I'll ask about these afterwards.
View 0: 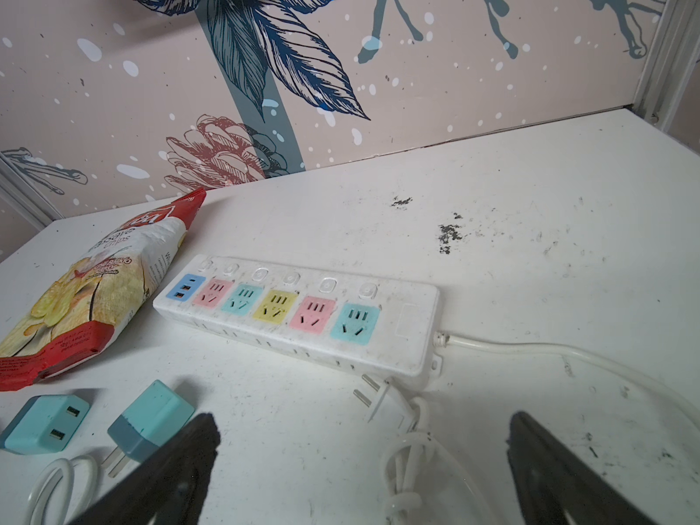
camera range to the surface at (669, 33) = 14.7 in
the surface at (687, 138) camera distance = 15.4 in
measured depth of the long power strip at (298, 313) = 10.5 in
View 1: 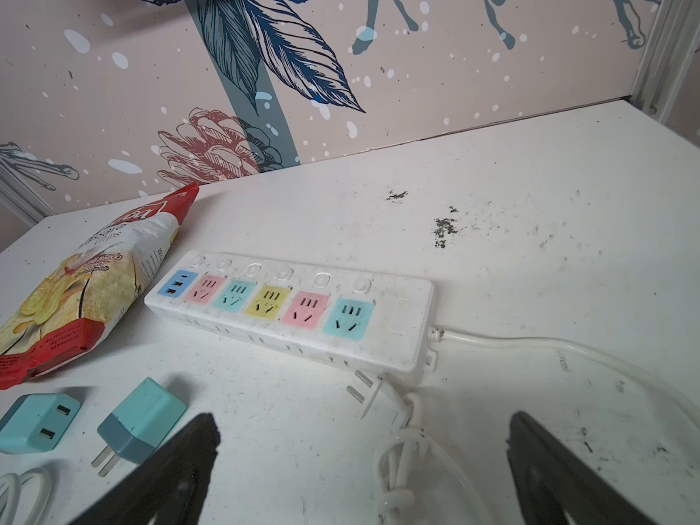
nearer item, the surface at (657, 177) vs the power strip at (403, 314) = the power strip at (403, 314)
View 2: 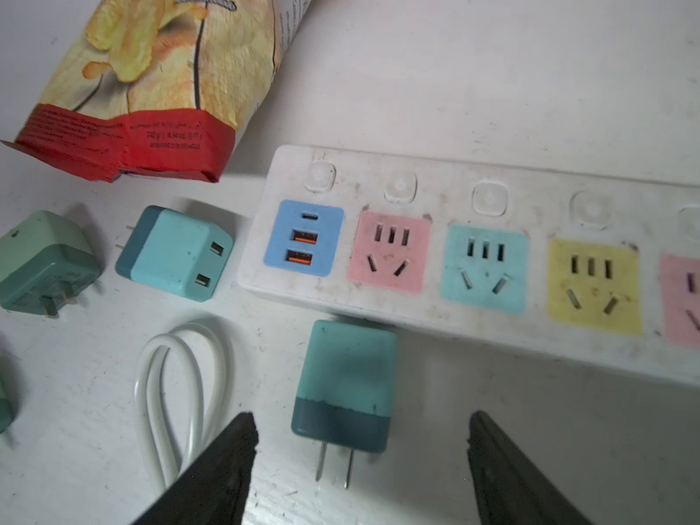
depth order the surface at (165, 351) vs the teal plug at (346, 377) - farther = the surface at (165, 351)
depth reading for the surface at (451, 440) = 5.4 in
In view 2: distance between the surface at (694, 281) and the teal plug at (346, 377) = 5.7 in
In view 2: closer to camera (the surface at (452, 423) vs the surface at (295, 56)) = the surface at (452, 423)
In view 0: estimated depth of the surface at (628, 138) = 14.3 in
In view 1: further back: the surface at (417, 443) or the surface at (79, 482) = the surface at (79, 482)
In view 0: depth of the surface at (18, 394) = 13.1 in
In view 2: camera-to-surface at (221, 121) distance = 6.1 in
